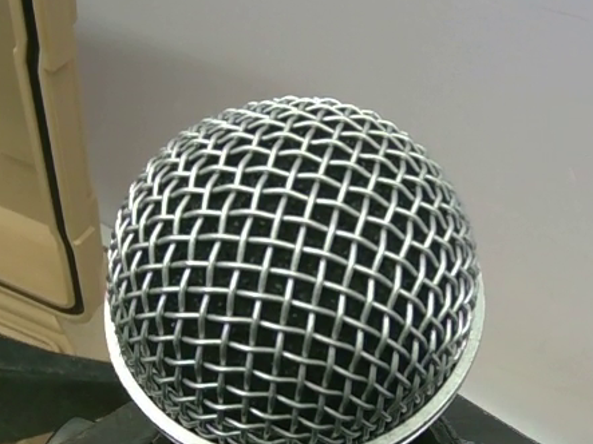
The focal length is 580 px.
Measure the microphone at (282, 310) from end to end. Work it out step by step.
Physical size ≈ 5.6 cm
Endpoints: (168, 439), (424, 152)
Size in pixels = sqrt((424 - 168)^2 + (439 - 152)^2) = 385 px
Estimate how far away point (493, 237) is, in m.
0.360
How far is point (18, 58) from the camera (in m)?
0.195
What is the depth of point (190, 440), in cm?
8.3
